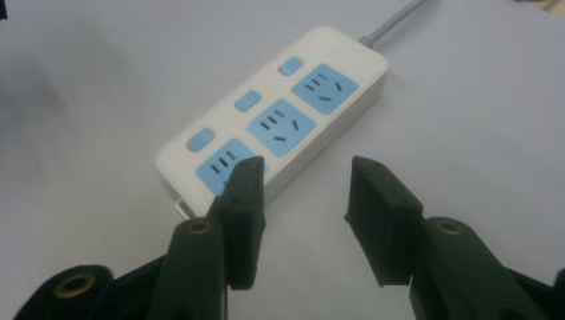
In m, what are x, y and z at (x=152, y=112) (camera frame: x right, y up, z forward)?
(-0.106, 0.040, 0.239)

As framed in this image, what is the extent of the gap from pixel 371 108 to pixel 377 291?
12.8cm

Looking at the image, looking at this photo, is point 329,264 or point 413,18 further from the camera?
point 413,18

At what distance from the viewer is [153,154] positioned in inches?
8.67

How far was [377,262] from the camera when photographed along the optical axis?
81 mm

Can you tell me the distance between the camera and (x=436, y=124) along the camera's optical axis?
209 mm

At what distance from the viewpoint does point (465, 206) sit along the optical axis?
0.181 metres

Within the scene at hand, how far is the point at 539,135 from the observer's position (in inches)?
7.81

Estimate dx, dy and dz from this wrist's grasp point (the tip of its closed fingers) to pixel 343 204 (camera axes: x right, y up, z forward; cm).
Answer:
(3.1, -2.0, 7.6)

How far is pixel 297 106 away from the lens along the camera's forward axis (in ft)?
0.631

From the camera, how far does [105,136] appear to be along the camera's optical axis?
9.14 inches

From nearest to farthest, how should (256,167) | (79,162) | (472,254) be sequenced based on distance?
1. (472,254)
2. (256,167)
3. (79,162)

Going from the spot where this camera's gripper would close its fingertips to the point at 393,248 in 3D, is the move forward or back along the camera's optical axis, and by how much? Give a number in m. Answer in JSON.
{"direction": "back", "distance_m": 0.037}

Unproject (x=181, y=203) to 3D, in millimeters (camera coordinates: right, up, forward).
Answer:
(-67, -29, 196)

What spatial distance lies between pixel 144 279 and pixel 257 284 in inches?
4.59

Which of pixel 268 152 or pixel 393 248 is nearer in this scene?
pixel 393 248

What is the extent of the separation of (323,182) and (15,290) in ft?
0.689

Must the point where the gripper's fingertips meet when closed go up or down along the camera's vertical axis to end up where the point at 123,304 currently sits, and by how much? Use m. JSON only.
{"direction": "down", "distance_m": 0.023}

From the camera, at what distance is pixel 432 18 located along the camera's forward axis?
0.259 meters

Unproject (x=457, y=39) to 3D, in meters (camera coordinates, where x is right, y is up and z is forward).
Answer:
(0.151, 0.104, 0.245)

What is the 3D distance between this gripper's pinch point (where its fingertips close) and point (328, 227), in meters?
0.081

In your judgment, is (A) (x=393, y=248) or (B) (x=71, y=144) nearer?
(A) (x=393, y=248)

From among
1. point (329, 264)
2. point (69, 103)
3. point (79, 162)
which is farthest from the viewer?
point (69, 103)

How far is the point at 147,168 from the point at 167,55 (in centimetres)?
11.7

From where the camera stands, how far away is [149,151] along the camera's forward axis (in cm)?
22.2

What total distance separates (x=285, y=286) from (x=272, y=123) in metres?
0.100

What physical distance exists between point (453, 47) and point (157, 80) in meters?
0.255
